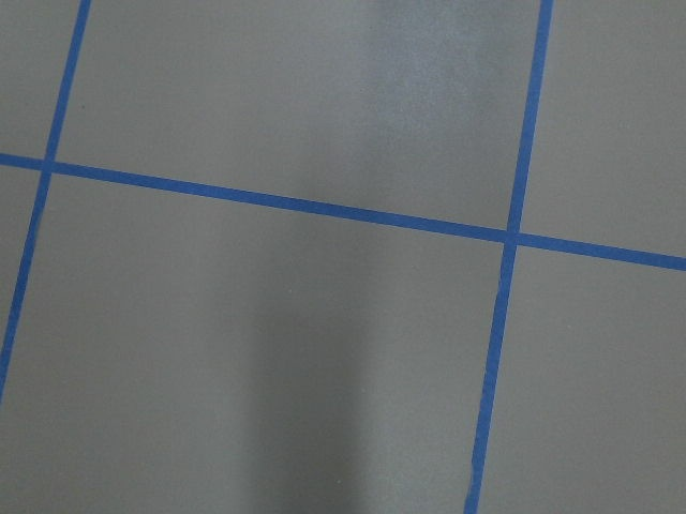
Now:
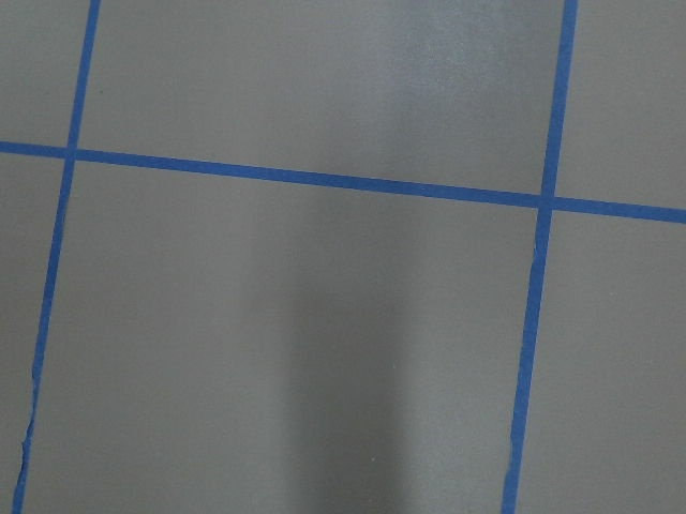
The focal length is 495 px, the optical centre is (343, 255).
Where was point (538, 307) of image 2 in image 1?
[501, 337]
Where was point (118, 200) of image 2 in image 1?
[94, 215]
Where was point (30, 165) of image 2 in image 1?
[5, 175]
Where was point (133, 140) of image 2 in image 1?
[113, 156]
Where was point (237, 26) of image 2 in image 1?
[223, 52]
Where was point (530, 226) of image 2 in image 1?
[495, 259]
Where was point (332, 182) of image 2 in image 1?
[310, 208]
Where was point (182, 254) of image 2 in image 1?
[157, 271]
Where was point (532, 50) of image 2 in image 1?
[502, 95]
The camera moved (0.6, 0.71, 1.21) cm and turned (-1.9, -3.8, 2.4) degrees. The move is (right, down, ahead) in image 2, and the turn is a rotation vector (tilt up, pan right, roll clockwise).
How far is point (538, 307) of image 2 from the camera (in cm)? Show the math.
Match in image 1: (501, 337)
Lens distortion: small
With the camera's turn undone = (501, 337) rotated by (1.9, 3.8, -2.4) degrees = (540, 314)
Shift in y = 314 - 307 = 7 px, too small to triangulate
Estimated depth ≈ 37.6 cm
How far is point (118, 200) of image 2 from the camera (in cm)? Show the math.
Match in image 1: (94, 215)
Lens distortion: small
With the camera's turn undone = (94, 215) rotated by (1.9, 3.8, -2.4) degrees = (131, 209)
Shift in x = 131 - 118 = 13 px
Pixels from centre = 131 - 343 = -212 px
Depth = (focal length · move right - pixels from centre · move ahead) / shift = (495 · 0.6 - (-212) · 1.21) / 13 = (297 - (-256.52)) / 13 = 553.52 / 13 = 42.6 cm
